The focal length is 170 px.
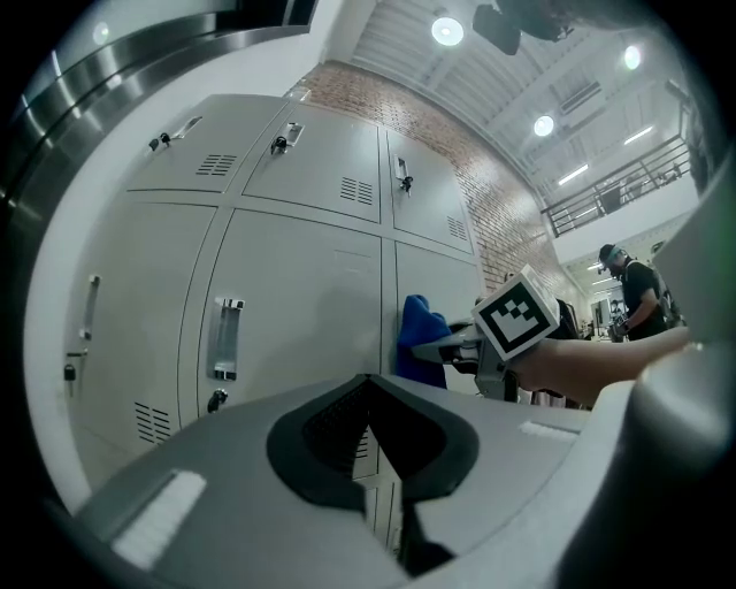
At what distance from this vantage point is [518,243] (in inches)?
75.80

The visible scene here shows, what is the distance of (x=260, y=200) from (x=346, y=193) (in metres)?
0.16

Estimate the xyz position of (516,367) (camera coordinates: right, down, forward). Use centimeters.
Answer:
(16.1, 8.1, 14.6)

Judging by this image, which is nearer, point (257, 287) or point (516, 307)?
point (516, 307)

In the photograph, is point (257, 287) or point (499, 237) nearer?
point (257, 287)

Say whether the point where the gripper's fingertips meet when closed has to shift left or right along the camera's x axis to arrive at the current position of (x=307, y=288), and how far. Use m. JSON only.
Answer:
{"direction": "left", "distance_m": 0.098}

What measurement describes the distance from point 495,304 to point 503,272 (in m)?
1.91

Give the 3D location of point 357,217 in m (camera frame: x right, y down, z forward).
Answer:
(-0.021, -0.143, 0.314)

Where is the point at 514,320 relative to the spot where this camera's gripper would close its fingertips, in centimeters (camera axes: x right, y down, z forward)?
(13.1, -2.7, 2.5)

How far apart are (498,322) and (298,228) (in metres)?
0.30

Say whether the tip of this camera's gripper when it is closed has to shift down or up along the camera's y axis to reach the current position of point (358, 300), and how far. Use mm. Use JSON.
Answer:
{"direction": "up", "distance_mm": 41}

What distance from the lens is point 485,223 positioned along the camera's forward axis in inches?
63.81

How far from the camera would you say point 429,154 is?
1.661 ft

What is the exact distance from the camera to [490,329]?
0.493 feet

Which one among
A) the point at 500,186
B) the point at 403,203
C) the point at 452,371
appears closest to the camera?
the point at 452,371

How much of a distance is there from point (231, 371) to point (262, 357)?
0.05 metres

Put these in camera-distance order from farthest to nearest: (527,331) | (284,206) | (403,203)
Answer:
(403,203) → (284,206) → (527,331)

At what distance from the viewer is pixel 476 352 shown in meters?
0.17

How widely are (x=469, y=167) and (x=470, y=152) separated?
688 mm

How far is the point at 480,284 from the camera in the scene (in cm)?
41.3

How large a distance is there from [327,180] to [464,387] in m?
0.52

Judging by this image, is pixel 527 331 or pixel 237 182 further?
pixel 237 182

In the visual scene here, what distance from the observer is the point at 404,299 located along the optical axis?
0.31 m

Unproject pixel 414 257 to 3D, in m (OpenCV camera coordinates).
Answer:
(0.094, -0.073, 0.343)

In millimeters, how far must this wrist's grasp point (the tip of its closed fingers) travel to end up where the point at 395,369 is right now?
178

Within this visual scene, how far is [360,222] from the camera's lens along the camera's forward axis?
31.4cm

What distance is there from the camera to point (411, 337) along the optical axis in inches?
9.64
